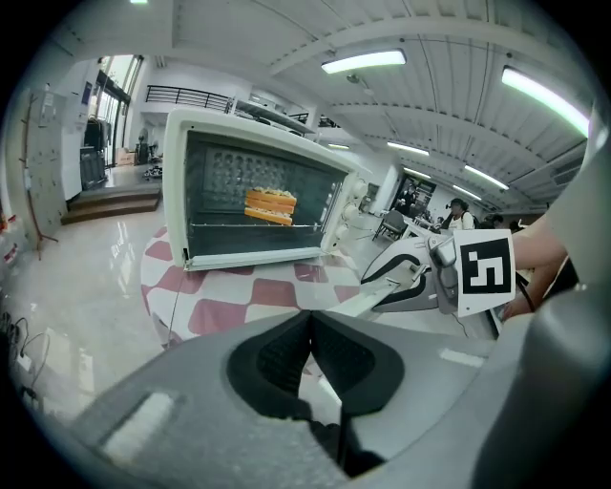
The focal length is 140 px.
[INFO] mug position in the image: Not found.
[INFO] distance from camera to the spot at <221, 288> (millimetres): 229
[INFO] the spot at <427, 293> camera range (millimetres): 150
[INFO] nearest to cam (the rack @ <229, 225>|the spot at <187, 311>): spot at <187, 311>
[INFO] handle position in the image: <367, 302>
